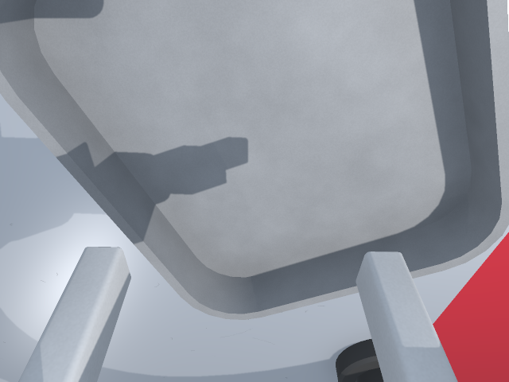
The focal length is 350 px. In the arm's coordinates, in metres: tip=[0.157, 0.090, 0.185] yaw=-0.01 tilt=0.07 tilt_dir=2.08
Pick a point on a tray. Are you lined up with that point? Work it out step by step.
Tray: pixel (273, 134)
Spot straight below the gripper: (253, 128)
Error right in the picture ≈ 0.012 m
Error up in the picture ≈ -0.003 m
Picture right, in the arm's axes = (cos(yaw), sin(yaw)) = (cos(-0.01), sin(-0.01)) = (1.000, -0.010)
Picture up, in the arm's axes = (-sin(yaw), cos(yaw)) = (0.010, 1.000)
Move = error right · picture right + error up · picture up = 0.012 · (1.000, -0.010) + (-0.003) · (0.010, 1.000) = (0.012, -0.003) m
New position = tip + move = (0.157, 0.090) + (0.012, -0.003) = (0.169, 0.087) m
Distance to move = √(0.012² + (-0.003)²) = 0.012 m
Lined up (within 0.02 m)? 0.012 < 0.02, so yes
